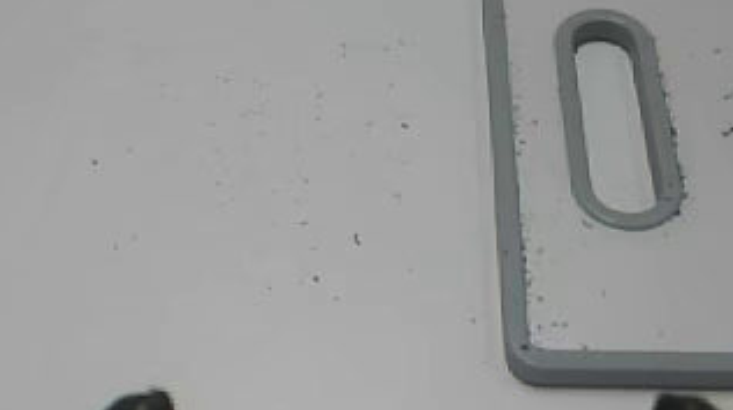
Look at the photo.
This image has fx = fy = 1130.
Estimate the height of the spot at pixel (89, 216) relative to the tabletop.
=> Approximately 0.00 m.
